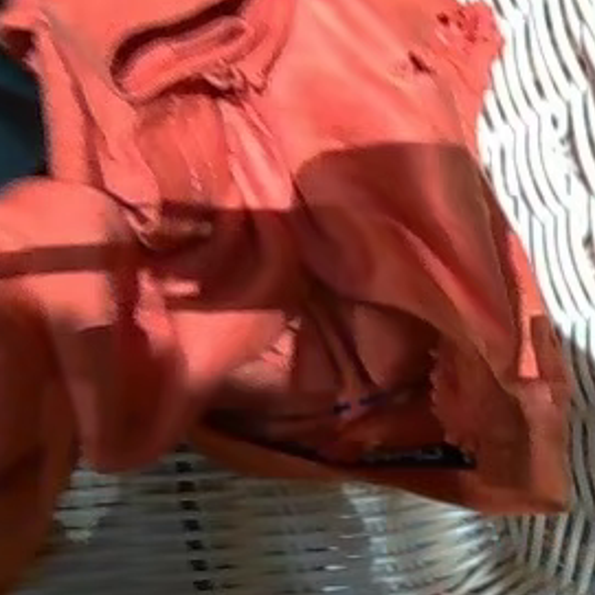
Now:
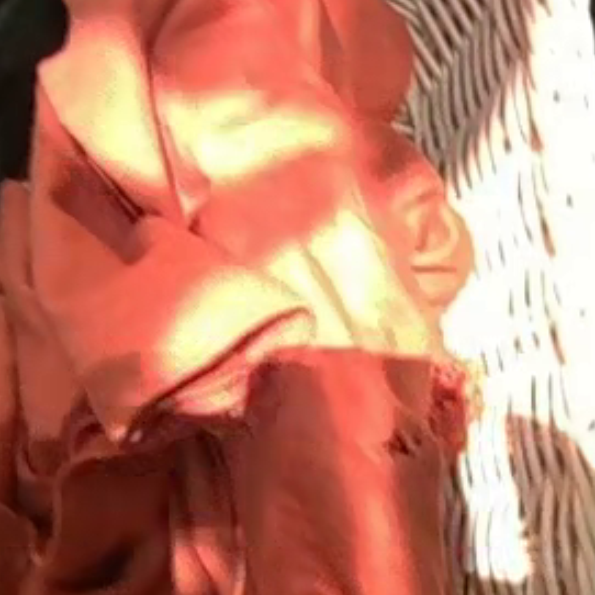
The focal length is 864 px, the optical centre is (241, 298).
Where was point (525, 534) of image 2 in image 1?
[561, 141]
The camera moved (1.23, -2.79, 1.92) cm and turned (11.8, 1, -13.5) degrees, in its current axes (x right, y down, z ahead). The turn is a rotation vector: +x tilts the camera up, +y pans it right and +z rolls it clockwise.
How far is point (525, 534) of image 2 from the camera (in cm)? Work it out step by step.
Match in image 1: (561, 141)
Lens distortion: small
With the camera's turn undone = (561, 141) rotated by (-11.8, -1, 13.5) degrees = (548, 395)
Disparity in y = 395 - 534 = -139 px
Pixels from centre = 395 - 298 = 97 px
Depth = (focal length × move down - pixels from centre × move ahead) / disparity = (864 × (-2.79) - 97 × 1.92) / (-139) = (-2410.56 - 186.24) / (-139) = -2596.8 / (-139) = 18.7 cm
